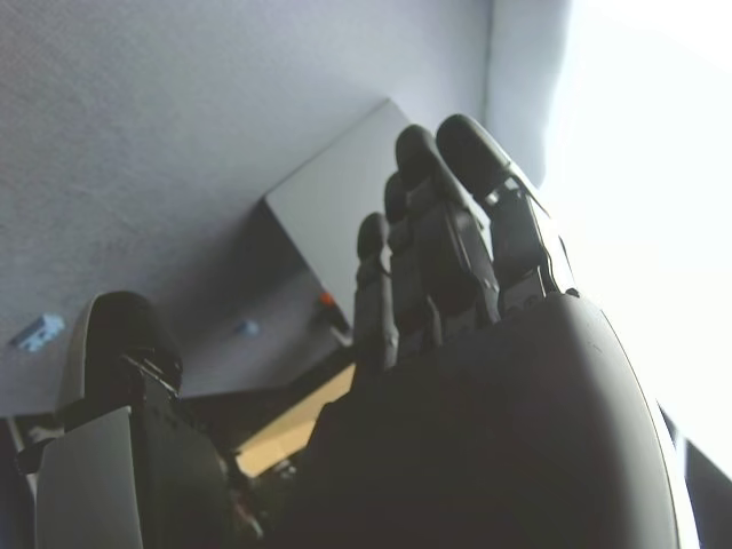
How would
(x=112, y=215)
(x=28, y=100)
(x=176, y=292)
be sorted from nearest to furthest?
(x=28, y=100), (x=112, y=215), (x=176, y=292)

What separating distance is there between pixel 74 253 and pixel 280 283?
0.783 ft

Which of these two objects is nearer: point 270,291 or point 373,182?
point 373,182

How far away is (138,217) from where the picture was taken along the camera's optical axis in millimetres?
275

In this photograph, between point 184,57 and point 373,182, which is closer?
point 184,57

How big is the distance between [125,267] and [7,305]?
0.078 meters

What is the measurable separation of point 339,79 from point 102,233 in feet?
0.673

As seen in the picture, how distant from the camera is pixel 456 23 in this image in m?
0.307

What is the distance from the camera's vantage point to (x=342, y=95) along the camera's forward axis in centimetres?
29.7

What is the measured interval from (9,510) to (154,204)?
0.545 metres

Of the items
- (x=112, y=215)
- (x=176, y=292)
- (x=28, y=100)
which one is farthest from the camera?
(x=176, y=292)

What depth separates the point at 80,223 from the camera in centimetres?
24.8

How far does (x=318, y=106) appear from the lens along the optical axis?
11.50 inches

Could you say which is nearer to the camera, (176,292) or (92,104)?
(92,104)

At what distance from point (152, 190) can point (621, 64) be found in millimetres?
356

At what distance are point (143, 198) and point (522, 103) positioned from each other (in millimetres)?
348

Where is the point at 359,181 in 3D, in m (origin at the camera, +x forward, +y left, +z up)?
(0.322, 0.027, 0.095)

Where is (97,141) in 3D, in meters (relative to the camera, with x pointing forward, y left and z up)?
(0.213, 0.169, 0.087)

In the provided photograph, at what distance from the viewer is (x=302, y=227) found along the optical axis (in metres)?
0.322

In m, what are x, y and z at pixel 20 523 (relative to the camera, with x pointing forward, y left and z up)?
(0.490, 0.505, -0.315)

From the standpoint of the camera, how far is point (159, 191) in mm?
266

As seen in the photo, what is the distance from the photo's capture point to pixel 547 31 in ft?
0.948

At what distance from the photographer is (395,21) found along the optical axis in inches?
10.67
